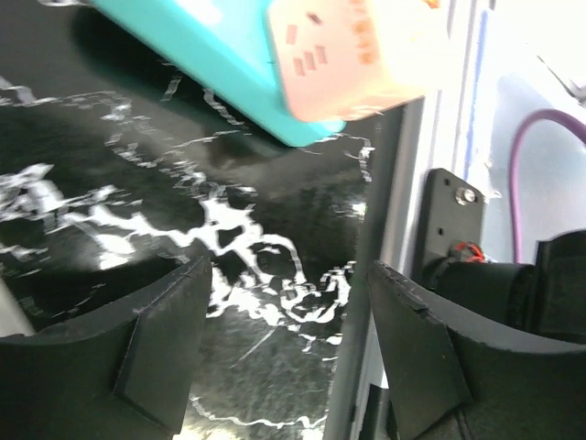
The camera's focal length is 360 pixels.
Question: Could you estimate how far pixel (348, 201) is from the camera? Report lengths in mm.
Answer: Depth: 236 mm.

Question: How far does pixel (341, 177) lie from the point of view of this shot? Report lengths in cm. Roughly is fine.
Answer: 23 cm from the camera.

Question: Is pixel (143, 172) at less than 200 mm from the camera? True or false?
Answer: true

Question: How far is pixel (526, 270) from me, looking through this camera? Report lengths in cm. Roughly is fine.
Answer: I'd estimate 21 cm.

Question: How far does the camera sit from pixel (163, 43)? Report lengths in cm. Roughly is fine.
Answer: The camera is 15 cm from pixel (163, 43).

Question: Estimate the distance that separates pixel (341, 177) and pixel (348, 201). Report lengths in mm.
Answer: About 16 mm, straight-line.

